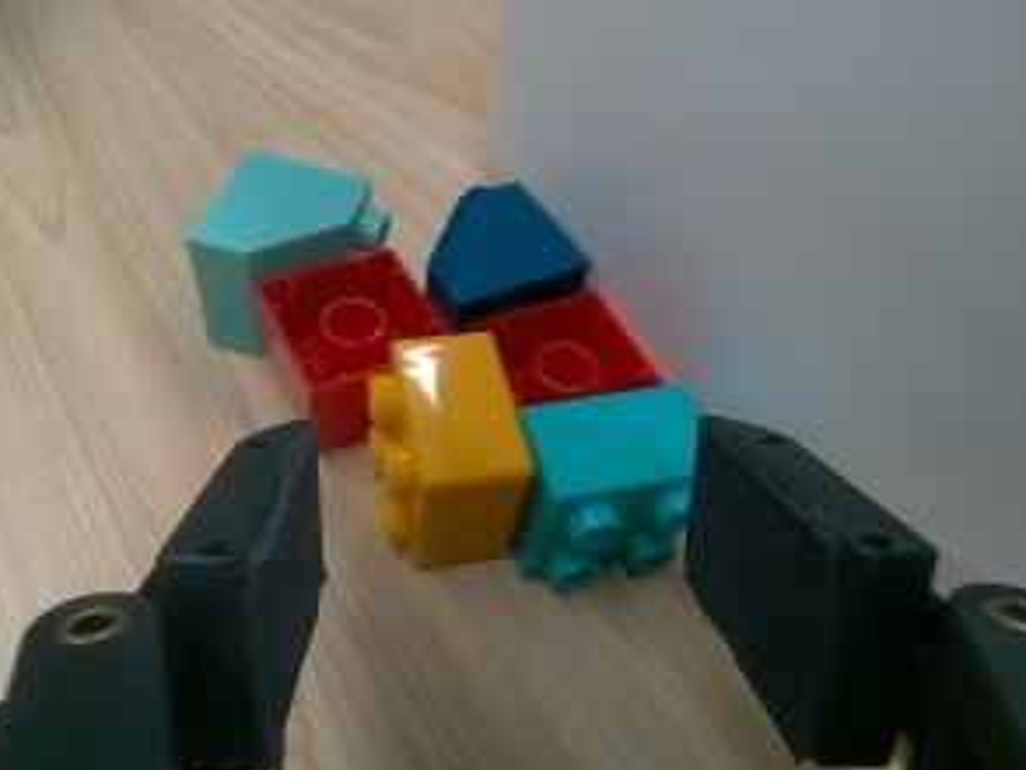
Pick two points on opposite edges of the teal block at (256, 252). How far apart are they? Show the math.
Actual size ≈ 4.2 cm
Opposite edges: (201, 303), (343, 173)
Size in the image = √((343 − 201)² + (303 − 173)²) = 193 px
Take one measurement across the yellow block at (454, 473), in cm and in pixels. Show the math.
Actual size ≈ 4.3 cm
Opposite edges: (431, 336), (470, 560)
Size in the image = √((470 − 431)² + (560 − 336)²) = 227 px
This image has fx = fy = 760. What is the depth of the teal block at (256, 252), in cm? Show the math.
Depth = focal length × actual size ÷ size in the image = 760 × 4.2 ÷ 193 = 16.5 cm
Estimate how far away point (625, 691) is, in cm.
13.6
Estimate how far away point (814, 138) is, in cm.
10.5
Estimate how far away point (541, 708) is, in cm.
13.3
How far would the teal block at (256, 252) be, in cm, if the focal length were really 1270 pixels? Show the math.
Depth = focal length × actual size ÷ size in the image = 1270 × 4.2 ÷ 193 = 27.6 cm
